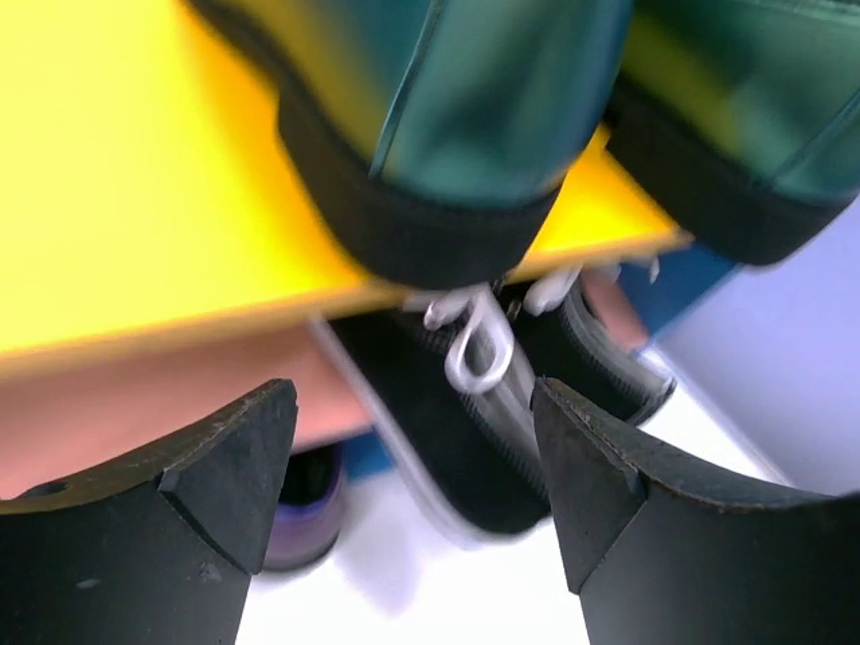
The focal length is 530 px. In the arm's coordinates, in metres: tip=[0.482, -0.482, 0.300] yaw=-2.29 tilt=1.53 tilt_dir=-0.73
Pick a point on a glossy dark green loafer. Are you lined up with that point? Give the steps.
Glossy dark green loafer: pixel (437, 120)
Where the gripper would land, going straight down: (319, 579)
Offset right in the picture ≈ -0.010 m, ignoring height (the point only appears right of the landing spot because of the viewpoint)
Offset up in the picture ≈ 0.035 m
Picture right, in the arm's axes = (cos(yaw), sin(yaw)) = (cos(-2.29), sin(-2.29)) = (-0.659, -0.752)
Picture up, in the arm's axes = (-sin(yaw), cos(yaw)) = (0.752, -0.659)
Move = offset right × picture right + offset up × picture up = -0.010 × (-0.659, -0.752) + 0.035 × (0.752, -0.659) = (0.033, -0.016) m
New position = tip + move = (0.482, -0.482) + (0.033, -0.016) = (0.515, -0.498) m
Distance to move = √(0.033² + (-0.016)²) = 0.037 m
Lined up (within 0.02 m)? 0.037 ≥ 0.02, so no
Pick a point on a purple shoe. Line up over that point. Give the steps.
Purple shoe: pixel (309, 516)
Where the gripper would land, going straight down: (319, 579)
Offset right in the picture ≈ -0.017 m
Offset up in the picture ≈ 0.010 m
Picture right, in the arm's axes = (cos(yaw), sin(yaw)) = (cos(-2.29), sin(-2.29)) = (-0.659, -0.752)
Picture up, in the arm's axes = (-sin(yaw), cos(yaw)) = (0.752, -0.659)
Move = offset right × picture right + offset up × picture up = -0.017 × (-0.659, -0.752) + 0.010 × (0.752, -0.659) = (0.019, 0.006) m
New position = tip + move = (0.482, -0.482) + (0.019, 0.006) = (0.501, -0.476) m
Distance to move = √(0.019² + 0.006²) = 0.01992 m
Lined up already (within 0.02 m)? 0.01992 < 0.02, so yes
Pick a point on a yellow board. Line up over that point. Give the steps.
Yellow board: pixel (159, 222)
Where the gripper would land, going straight down: (319, 579)
Offset right in the picture ≈ -0.078 m
Offset up in the picture ≈ 0.038 m
Picture right, in the arm's axes = (cos(yaw), sin(yaw)) = (cos(-2.29), sin(-2.29)) = (-0.659, -0.752)
Picture up, in the arm's axes = (-sin(yaw), cos(yaw)) = (0.752, -0.659)
Move = offset right × picture right + offset up × picture up = -0.078 × (-0.659, -0.752) + 0.038 × (0.752, -0.659) = (0.080, 0.034) m
New position = tip + move = (0.482, -0.482) + (0.080, 0.034) = (0.562, -0.448) m
Distance to move = √(0.080² + 0.034²) = 0.087 m
Lined up already (within 0.02 m)? 0.087 ≥ 0.02, so no
